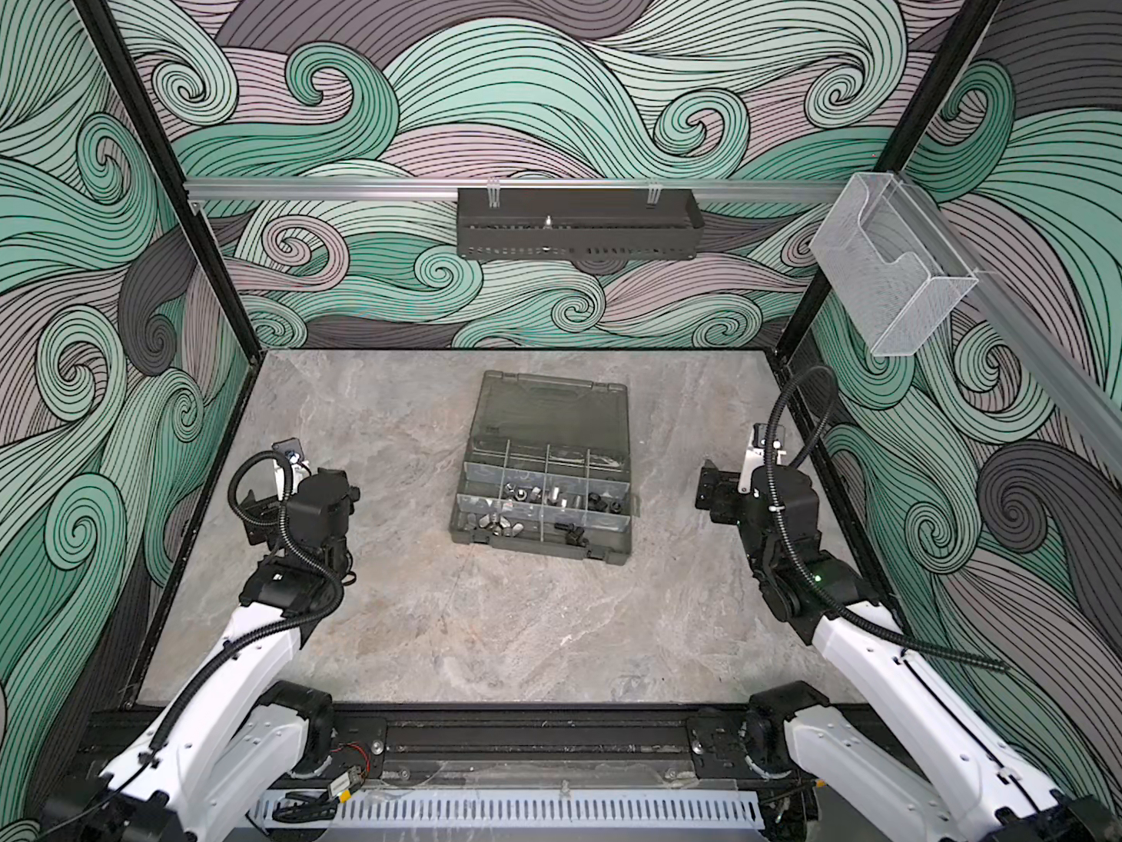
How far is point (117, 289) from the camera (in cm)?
83.7
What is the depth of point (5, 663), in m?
0.65
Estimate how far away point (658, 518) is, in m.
0.98
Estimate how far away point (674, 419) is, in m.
1.12
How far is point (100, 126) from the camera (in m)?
0.80
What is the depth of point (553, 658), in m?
0.83
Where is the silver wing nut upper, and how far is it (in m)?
(499, 525), 0.955 m
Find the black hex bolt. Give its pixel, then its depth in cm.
(574, 537), 93.4 cm
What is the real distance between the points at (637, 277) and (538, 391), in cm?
30.7
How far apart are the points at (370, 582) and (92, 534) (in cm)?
40.0
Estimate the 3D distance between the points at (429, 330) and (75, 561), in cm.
73.6
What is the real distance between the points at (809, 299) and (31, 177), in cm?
129.8
